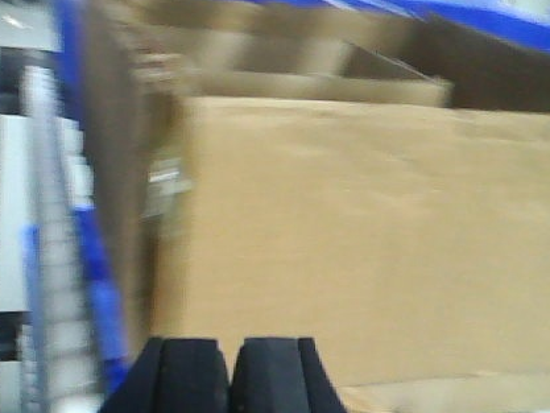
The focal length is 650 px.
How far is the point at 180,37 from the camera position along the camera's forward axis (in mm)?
518

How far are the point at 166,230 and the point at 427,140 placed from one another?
0.412ft

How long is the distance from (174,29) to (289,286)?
289 mm

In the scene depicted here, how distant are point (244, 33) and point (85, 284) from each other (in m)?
0.25

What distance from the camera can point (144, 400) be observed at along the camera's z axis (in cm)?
8.9

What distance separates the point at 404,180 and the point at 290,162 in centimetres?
5.9

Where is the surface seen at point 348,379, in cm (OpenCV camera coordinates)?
(3.8, 9.1, 34.8)

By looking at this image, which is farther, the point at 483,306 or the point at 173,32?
the point at 173,32

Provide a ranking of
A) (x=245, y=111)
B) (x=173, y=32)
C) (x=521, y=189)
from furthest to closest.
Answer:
(x=173, y=32) → (x=521, y=189) → (x=245, y=111)

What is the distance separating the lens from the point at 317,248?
306mm

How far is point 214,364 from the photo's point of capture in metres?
0.10

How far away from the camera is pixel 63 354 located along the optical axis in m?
0.41

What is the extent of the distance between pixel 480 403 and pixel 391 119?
7.62 inches

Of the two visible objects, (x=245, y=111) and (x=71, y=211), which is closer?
(x=245, y=111)

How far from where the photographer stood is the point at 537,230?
349 millimetres

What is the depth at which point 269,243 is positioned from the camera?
0.29 meters

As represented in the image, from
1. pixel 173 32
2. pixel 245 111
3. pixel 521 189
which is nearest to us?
pixel 245 111

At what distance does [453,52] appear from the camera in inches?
22.82

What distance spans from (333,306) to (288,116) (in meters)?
0.10

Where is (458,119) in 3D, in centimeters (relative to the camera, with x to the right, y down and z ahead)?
(8.3, -4.0, 30.3)

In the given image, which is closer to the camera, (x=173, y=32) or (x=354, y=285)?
(x=354, y=285)

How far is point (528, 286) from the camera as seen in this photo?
364 mm

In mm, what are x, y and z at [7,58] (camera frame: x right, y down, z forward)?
(-375, -208, 882)
